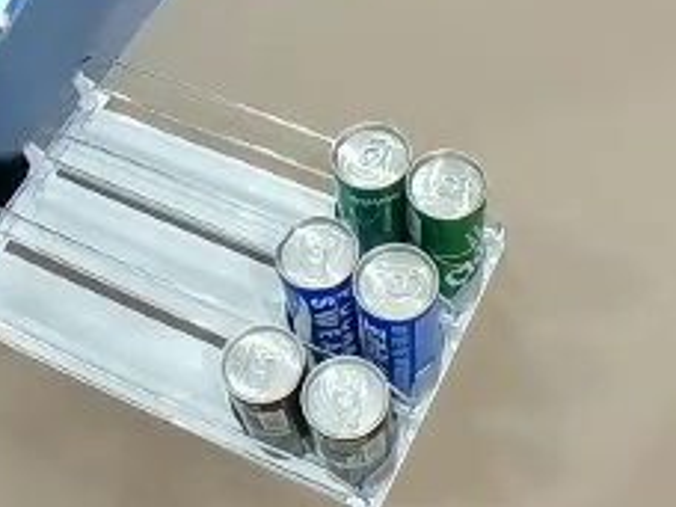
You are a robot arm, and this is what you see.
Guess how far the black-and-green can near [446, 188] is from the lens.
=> 66.6 cm
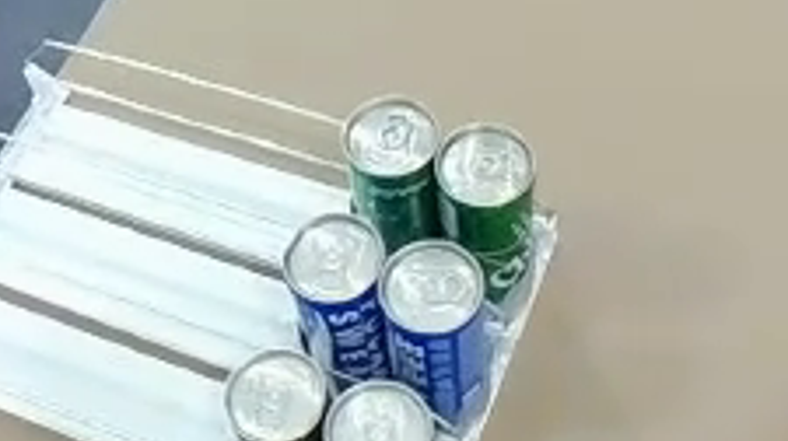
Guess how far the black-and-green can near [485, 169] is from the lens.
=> 64.4 cm
